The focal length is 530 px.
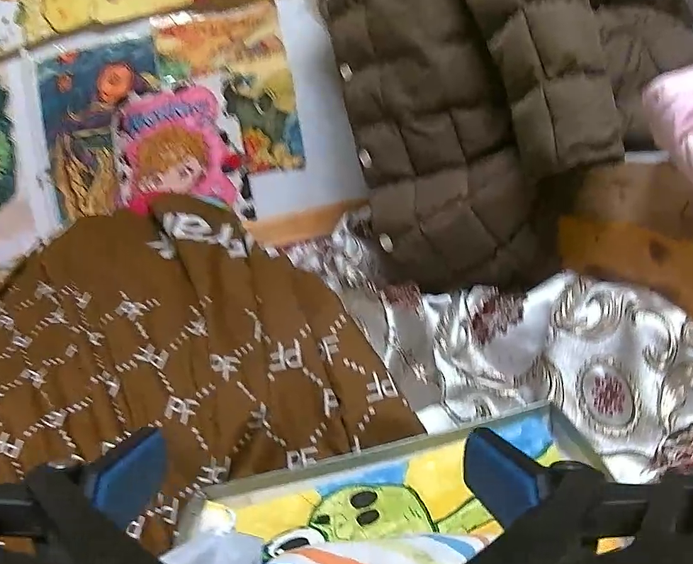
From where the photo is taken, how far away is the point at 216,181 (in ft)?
3.610

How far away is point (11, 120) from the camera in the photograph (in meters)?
0.960

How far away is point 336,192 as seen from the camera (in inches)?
46.16

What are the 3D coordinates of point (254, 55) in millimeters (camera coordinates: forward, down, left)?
(1097, -514, 202)

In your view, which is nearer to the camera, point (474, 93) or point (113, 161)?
point (474, 93)

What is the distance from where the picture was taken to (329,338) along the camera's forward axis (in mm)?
615

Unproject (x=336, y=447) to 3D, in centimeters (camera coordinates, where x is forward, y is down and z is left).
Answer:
(54.1, 17.6, 1.0)

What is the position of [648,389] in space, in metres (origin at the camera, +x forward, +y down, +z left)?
(0.445, 0.098, -0.297)

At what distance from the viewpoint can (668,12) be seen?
77.2 cm

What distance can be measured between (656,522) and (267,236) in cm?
110.5

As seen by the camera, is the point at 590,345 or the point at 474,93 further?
the point at 474,93

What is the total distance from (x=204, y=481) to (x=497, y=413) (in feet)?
1.074

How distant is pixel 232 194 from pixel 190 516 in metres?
0.777

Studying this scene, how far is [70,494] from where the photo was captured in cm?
7.5

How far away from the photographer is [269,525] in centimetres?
47.0

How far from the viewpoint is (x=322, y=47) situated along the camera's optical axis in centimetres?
113.6

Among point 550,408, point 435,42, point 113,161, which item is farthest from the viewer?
point 113,161

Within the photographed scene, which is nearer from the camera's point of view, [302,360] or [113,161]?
[302,360]

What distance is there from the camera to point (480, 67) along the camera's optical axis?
0.705 m

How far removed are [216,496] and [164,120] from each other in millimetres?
845

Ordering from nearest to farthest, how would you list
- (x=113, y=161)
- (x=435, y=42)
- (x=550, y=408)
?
(x=550, y=408) < (x=435, y=42) < (x=113, y=161)

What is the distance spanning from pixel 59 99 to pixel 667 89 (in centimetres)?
112.1

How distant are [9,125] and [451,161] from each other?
93.8 centimetres
